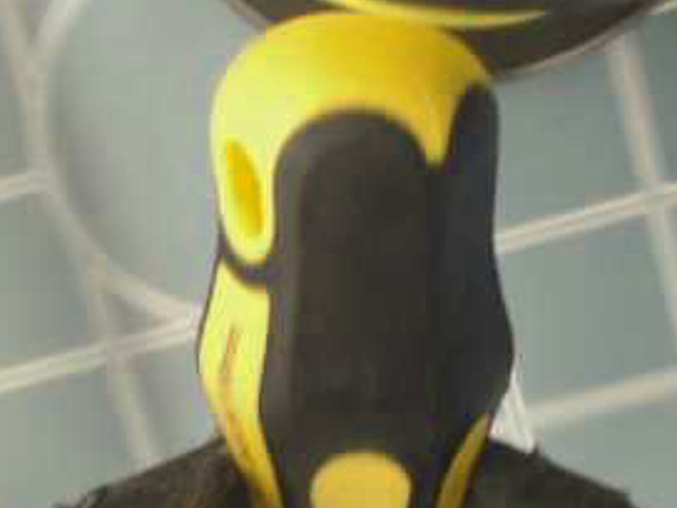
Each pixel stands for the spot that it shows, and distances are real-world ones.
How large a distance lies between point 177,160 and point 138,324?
0.076ft

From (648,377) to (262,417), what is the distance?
11.2cm

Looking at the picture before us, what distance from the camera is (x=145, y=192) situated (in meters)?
0.223

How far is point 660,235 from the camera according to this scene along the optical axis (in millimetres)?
218

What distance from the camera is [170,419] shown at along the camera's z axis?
0.744ft

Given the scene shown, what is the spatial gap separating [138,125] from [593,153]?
6.1 cm

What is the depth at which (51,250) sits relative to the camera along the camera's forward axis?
0.735 feet

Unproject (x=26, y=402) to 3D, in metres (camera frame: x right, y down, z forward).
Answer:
(-0.044, 0.021, 0.228)

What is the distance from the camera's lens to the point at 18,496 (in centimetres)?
23.0

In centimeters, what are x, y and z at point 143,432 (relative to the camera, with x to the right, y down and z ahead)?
(-2.7, 2.5, 22.7)

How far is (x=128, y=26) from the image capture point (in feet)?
0.723

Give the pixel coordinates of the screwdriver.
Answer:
(339,499)

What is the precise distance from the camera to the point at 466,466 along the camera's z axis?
0.125m

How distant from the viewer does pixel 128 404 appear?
0.743ft
